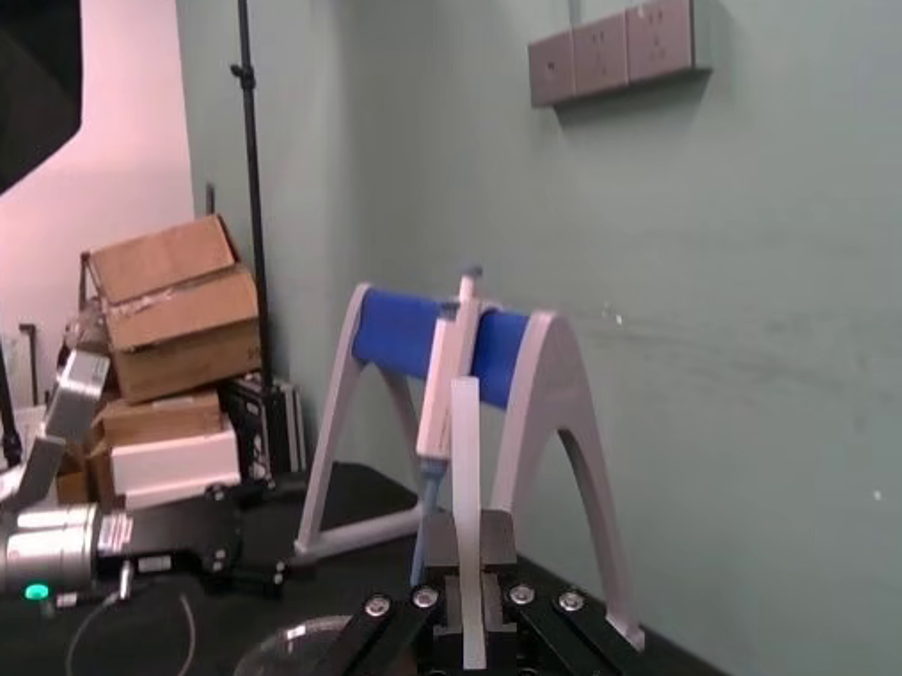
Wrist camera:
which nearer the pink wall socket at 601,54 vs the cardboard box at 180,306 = pink wall socket
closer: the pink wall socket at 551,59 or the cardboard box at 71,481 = pink wall socket
